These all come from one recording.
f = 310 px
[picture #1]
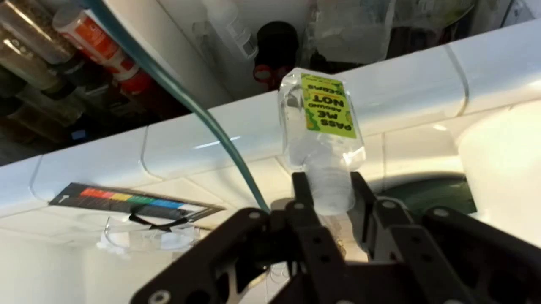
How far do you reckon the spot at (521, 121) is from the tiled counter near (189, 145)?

31.6 centimetres

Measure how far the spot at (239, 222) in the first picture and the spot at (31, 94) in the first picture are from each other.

43.8 centimetres

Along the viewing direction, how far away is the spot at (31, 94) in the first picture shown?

41.0 centimetres

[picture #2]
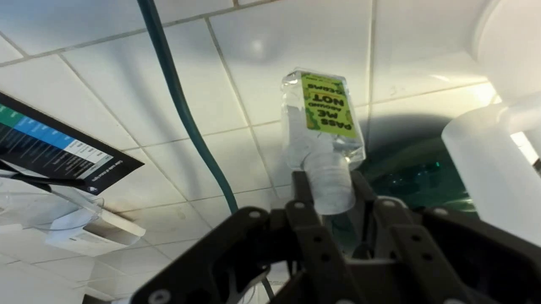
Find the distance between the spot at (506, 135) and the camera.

16.3 centimetres

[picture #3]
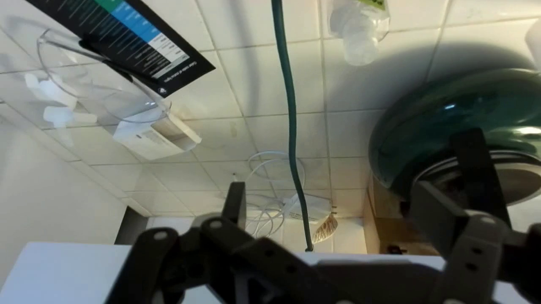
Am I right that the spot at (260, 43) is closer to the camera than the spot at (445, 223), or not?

no

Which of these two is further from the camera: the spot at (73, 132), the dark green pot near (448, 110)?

the spot at (73, 132)

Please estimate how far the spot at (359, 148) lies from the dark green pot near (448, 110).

16.9 centimetres

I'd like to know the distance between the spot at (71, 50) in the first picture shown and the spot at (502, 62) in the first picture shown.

43.6 centimetres

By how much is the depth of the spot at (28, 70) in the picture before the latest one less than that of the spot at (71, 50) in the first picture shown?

13.1 centimetres

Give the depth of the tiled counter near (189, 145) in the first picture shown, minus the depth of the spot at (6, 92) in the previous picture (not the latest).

7.6 centimetres

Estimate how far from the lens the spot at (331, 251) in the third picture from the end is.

9.3 centimetres

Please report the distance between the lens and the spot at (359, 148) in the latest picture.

45.7 centimetres

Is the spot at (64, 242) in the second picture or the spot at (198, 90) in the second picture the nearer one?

the spot at (198, 90) in the second picture

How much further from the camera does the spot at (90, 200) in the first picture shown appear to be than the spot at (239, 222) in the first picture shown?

26.7 centimetres

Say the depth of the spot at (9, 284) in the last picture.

37.0 centimetres

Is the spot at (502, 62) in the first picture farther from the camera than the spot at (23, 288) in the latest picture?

no

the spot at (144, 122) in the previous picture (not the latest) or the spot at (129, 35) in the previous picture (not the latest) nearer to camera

the spot at (129, 35) in the previous picture (not the latest)

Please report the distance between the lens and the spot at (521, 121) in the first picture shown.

28.3 centimetres

